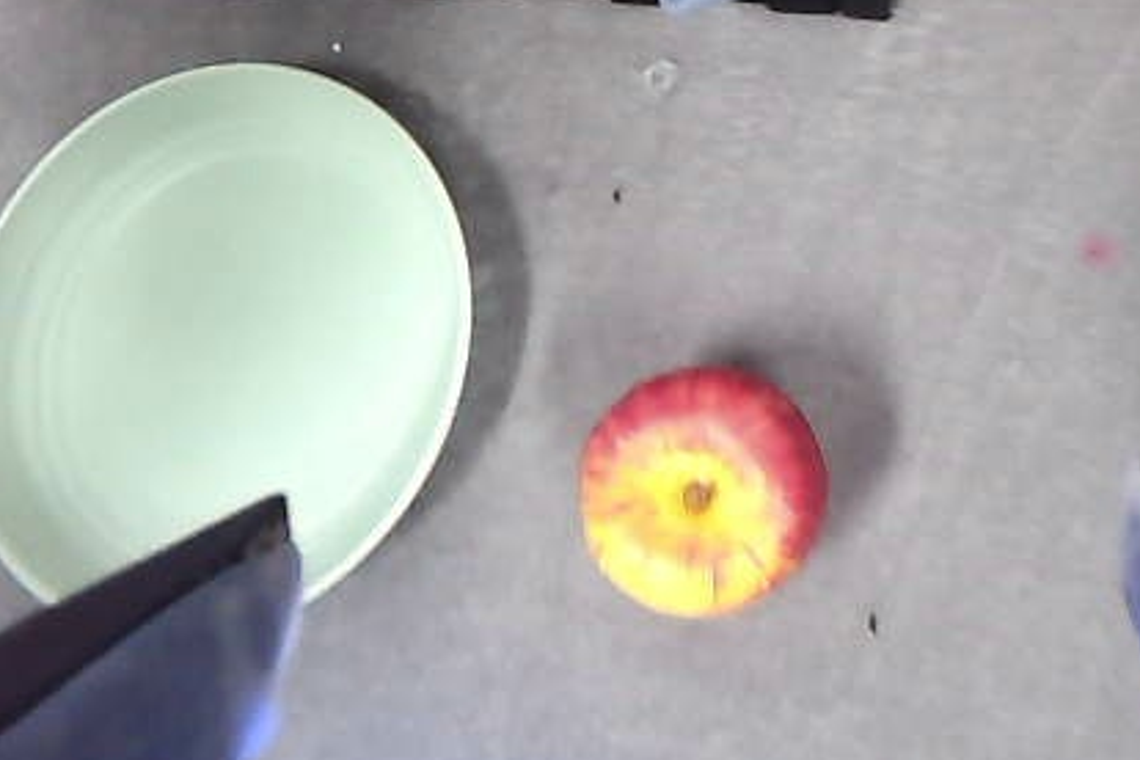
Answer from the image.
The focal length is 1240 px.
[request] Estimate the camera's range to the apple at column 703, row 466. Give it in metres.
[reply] about 0.335 metres
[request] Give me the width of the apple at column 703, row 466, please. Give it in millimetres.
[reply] about 66 millimetres
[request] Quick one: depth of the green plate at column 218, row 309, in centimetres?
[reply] about 45.3 centimetres
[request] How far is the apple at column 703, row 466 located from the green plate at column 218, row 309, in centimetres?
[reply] about 21.7 centimetres
